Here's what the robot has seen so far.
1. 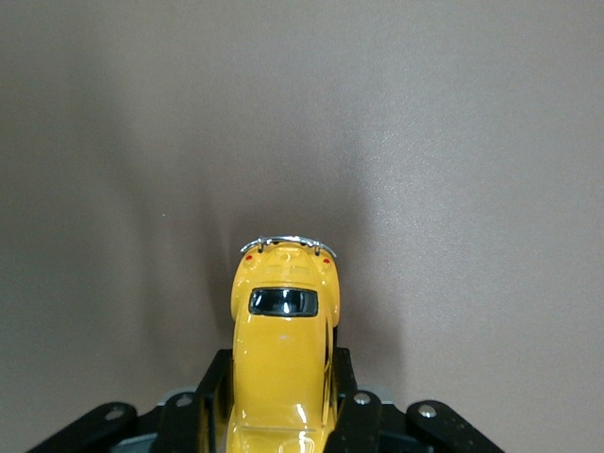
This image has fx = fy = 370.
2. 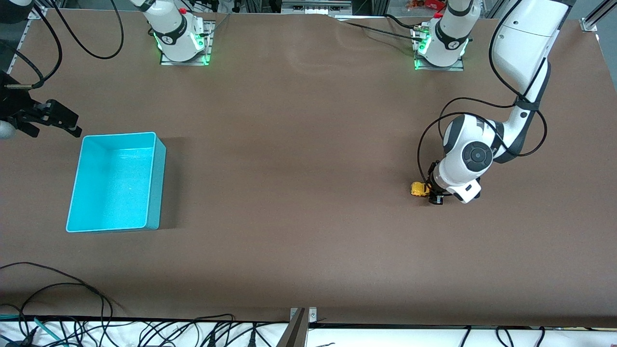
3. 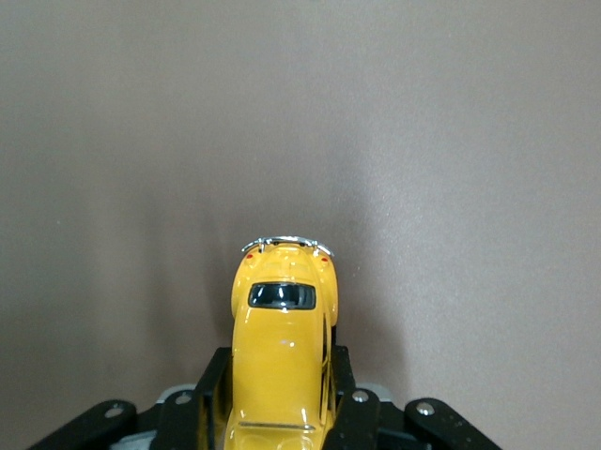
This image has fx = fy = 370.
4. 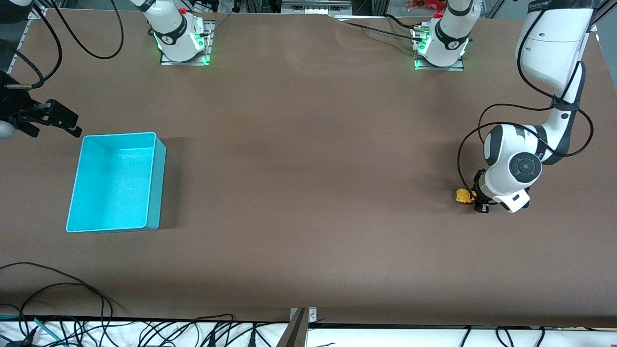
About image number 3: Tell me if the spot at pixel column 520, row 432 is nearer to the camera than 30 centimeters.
Yes
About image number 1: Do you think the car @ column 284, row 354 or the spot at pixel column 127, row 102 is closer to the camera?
The car @ column 284, row 354
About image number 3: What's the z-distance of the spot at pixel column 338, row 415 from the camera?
10.5 centimeters
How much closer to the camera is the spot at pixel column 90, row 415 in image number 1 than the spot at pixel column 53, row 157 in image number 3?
7.3 centimeters
